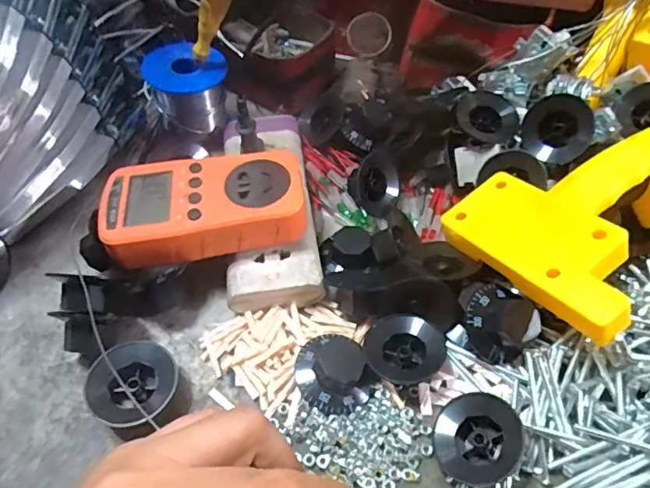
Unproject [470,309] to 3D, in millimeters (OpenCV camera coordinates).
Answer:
(89, 40, 303)

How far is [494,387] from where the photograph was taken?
308 mm

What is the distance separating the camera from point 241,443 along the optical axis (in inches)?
6.61

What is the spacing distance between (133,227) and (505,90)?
307 millimetres

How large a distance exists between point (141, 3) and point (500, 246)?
0.359 m

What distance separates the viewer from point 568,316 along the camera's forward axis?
10.60 inches

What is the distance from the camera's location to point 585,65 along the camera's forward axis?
15.53 inches

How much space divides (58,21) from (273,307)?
0.243 meters

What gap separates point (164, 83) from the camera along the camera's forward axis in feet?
1.267

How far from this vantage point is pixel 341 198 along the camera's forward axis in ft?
1.285

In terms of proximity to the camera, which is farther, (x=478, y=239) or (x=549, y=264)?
(x=478, y=239)

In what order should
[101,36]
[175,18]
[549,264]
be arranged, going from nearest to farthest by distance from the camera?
[549,264] → [101,36] → [175,18]

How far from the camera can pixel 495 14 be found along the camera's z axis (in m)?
0.469

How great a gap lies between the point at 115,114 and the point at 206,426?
0.326 metres

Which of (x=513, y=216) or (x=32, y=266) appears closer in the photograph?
(x=513, y=216)

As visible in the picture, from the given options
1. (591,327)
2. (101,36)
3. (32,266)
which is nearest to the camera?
(591,327)

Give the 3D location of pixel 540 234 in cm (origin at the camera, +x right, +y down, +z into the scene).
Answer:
(13.1, -0.6, 30.0)

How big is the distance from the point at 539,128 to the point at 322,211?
175 millimetres

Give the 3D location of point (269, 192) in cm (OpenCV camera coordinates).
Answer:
(-3.6, -3.3, 31.7)

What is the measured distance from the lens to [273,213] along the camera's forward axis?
1.006 ft

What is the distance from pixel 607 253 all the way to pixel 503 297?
0.063 meters

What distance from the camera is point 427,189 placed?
0.406 m

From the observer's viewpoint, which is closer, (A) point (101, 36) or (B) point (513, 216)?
(B) point (513, 216)
